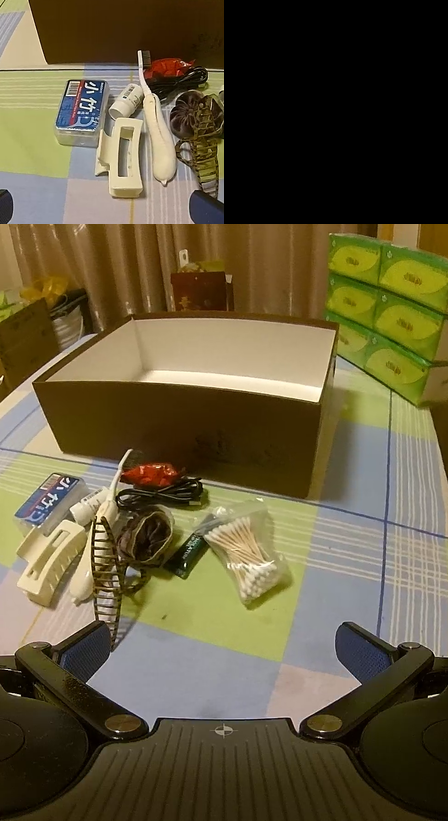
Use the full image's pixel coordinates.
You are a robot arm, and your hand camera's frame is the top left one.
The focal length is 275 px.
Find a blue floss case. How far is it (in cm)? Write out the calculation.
Pixel: (80, 113)
Opposite edges: (78, 146), (85, 79)
Size in pixels = √((85 − 78)² + (146 − 79)²) = 67 px
True size ≈ 8.4 cm
Distance from the camera = focal length × true size / size in pixels = 275 × 8.4 / 67 = 34.5 cm
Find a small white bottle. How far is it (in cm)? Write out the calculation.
Pixel: (126, 101)
Opposite edges: (118, 95), (135, 110)
Size in pixels = √((135 − 118)² + (110 − 95)²) = 23 px
True size ≈ 2.8 cm
Distance from the camera = focal length × true size / size in pixels = 275 × 2.8 / 23 = 33.5 cm
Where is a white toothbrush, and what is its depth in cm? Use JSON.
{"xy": [157, 131], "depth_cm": 30.5}
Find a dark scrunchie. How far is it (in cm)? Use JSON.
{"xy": [190, 113], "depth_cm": 29.0}
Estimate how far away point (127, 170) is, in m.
0.30
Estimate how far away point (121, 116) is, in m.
0.33
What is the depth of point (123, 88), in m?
0.37
